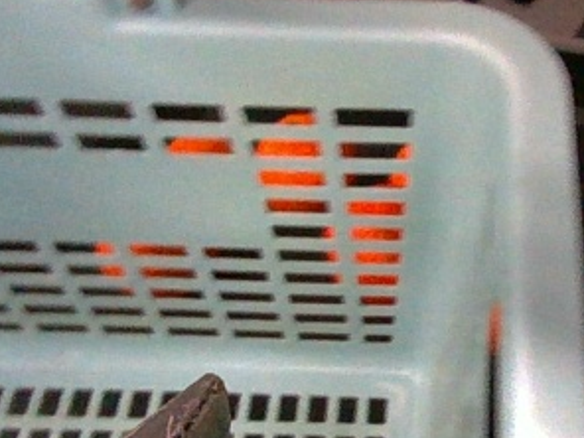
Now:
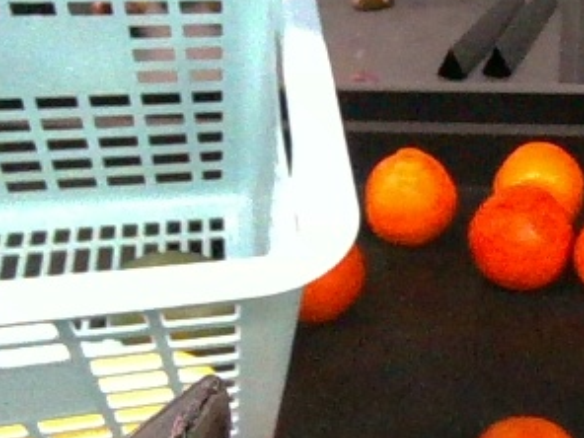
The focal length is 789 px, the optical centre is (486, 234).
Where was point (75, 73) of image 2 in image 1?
[183, 221]
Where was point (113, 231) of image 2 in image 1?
[236, 405]
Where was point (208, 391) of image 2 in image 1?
on the gripper
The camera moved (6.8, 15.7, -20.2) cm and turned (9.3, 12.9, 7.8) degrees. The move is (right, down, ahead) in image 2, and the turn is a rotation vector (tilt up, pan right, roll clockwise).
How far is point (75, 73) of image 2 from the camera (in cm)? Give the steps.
In image 1: (183, 221)
Lens distortion: small
Without the rotation = (183, 221) rotated by (-9.3, -12.9, -7.8) degrees = (-41, 417)
Shift in y = 417 - 73 = 344 px
Pixels from centre = 417 - 234 = 183 px
Depth = (focal length · move down - pixels from centre · move ahead) / shift = (789 · 15.7 - 183 · (-20.2)) / 344 = (12387.3 - (-3696.6)) / 344 = 16083.9 / 344 = 46.8 cm
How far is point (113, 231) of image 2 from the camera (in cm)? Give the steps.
In image 1: (236, 405)
Lens distortion: small
Without the rotation = (236, 405) rotated by (-9.3, -12.9, -7.8) degrees = (41, 624)
Shift in y = 624 - 231 = 393 px
Pixels from centre = 624 - 234 = 390 px
Depth = (focal length · move down - pixels from centre · move ahead) / shift = (789 · 15.7 - 390 · (-20.2)) / 393 = (12387.3 - (-7878)) / 393 = 20265.3 / 393 = 51.6 cm
